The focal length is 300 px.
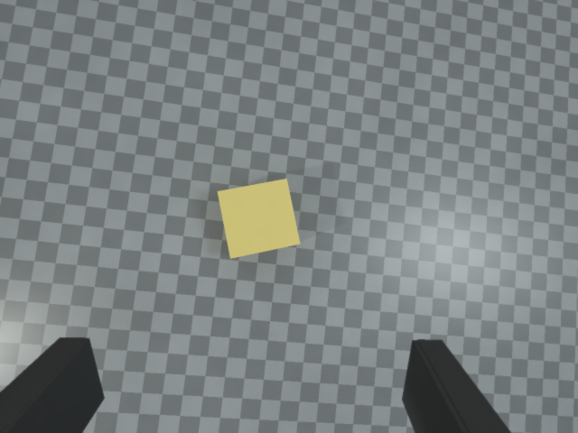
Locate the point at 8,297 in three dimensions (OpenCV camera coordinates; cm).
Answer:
(-19.6, 5.7, 21.2)

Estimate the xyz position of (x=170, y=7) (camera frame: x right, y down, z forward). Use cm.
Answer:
(-9.3, -16.4, 23.8)

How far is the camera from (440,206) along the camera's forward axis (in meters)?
0.25

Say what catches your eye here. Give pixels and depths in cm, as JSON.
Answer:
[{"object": "block", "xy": [258, 217], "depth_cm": 20.9}]

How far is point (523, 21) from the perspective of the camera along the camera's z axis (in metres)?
0.27

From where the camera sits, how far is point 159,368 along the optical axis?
21.9 centimetres

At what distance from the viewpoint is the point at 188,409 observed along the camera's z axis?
21.9cm

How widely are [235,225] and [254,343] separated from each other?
0.302ft

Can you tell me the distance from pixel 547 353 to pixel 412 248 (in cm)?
14.4

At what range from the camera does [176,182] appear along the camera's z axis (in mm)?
229

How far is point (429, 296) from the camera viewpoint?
0.799ft

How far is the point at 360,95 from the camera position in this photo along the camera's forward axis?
0.25 m

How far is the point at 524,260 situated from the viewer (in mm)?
254

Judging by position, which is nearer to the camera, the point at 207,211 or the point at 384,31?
the point at 207,211

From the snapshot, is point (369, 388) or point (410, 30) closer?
point (369, 388)

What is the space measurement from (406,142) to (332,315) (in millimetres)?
153

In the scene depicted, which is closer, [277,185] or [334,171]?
[277,185]

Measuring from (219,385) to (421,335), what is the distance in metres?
0.16
